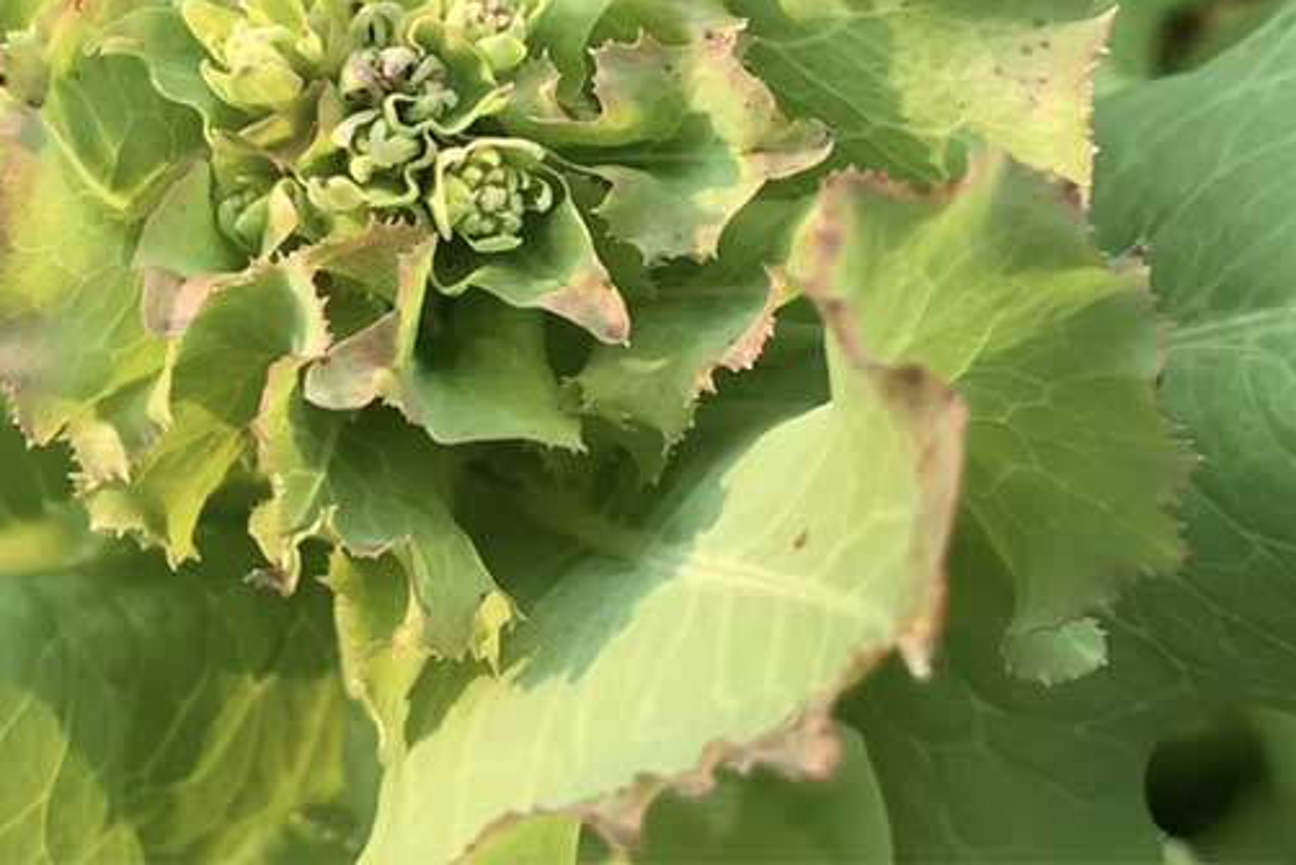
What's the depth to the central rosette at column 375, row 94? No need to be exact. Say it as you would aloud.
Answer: Forty-nine centimetres.
